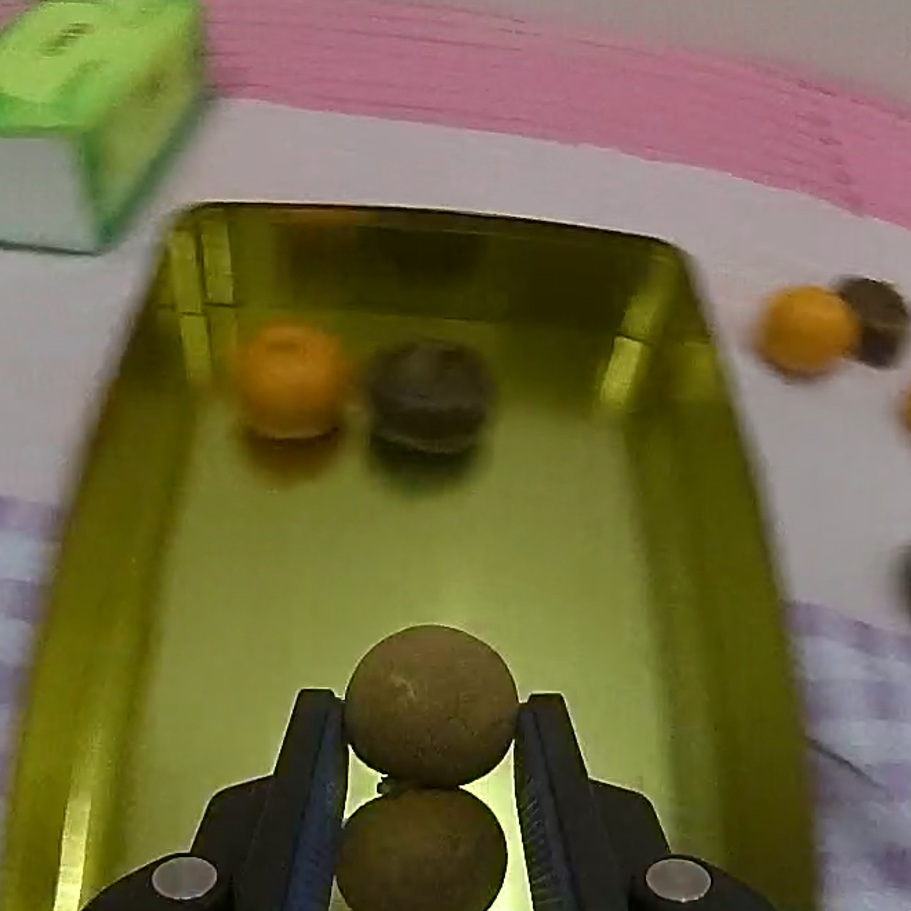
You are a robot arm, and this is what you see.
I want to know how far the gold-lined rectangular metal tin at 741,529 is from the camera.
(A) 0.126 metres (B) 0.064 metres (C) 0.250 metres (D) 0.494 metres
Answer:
C
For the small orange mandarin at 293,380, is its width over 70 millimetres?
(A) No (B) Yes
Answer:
A
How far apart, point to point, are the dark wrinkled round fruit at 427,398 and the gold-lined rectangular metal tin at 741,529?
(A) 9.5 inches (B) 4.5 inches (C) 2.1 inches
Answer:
B
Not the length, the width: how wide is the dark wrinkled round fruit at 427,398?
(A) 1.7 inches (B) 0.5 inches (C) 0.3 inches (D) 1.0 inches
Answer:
A
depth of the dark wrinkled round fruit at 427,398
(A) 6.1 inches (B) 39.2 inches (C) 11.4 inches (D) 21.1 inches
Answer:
C
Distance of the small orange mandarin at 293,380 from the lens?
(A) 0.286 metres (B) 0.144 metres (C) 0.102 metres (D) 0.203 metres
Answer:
A
